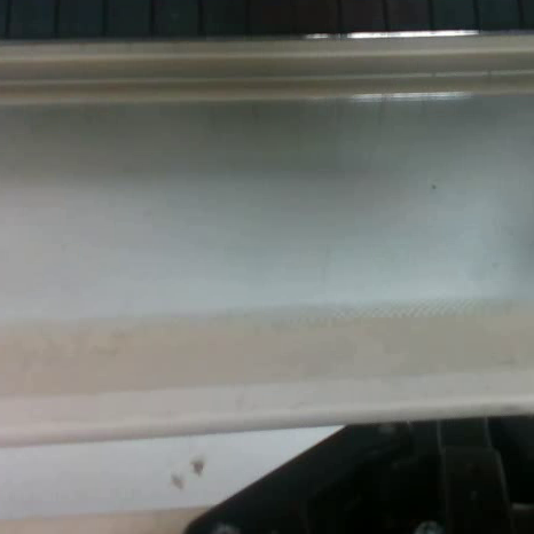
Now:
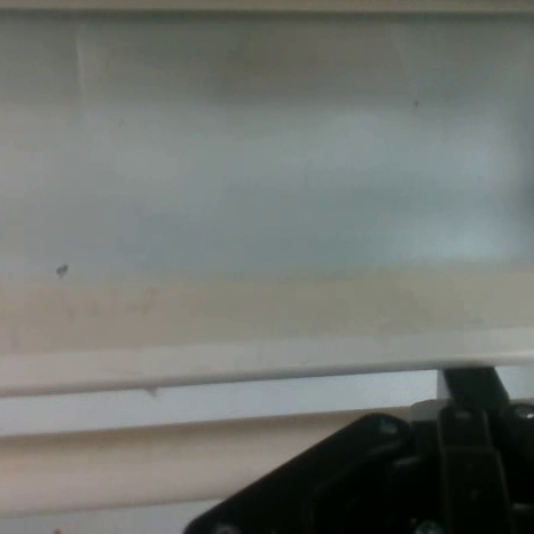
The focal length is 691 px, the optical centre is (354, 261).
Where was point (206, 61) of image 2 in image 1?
[229, 145]
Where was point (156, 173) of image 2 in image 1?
[181, 262]
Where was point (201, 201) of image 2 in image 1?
[224, 290]
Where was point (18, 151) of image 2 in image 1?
[52, 243]
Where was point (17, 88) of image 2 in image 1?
[49, 178]
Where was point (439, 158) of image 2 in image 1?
[455, 242]
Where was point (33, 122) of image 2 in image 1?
[65, 212]
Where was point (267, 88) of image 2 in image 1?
[287, 172]
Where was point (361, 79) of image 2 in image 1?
[380, 160]
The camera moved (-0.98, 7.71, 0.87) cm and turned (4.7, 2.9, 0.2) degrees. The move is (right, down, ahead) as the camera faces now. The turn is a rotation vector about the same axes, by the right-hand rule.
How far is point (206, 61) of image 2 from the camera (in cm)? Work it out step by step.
Same point in image 1: (229, 145)
Lens distortion: small
Without the rotation = (229, 145) rotated by (-4.7, -2.9, -0.2) degrees = (194, 202)
Disparity in y = 202 − 61 = 141 px
Pixels from centre = 202 − 261 = -59 px
Depth = (focal length × move down − pixels from centre × move ahead) / disparity = (691 × 7.71 − (-59) × 0.87) / 141 = (5327.61 − (-51.33)) / 141 = 5378.94 / 141 = 38.1 cm
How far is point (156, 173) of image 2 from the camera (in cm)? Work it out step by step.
Same point in image 1: (181, 262)
Lens distortion: small
Without the rotation = (181, 262) rotated by (-4.7, -2.9, -0.2) degrees = (143, 320)
Disparity in y = 320 − 173 = 147 px
Pixels from centre = 320 − 261 = 59 px
Depth = (focal length × move down − pixels from centre × move ahead) / disparity = (691 × 7.71 − 59 × 0.87) / 147 = (5327.61 − 51.33) / 147 = 5276.28 / 147 = 35.9 cm
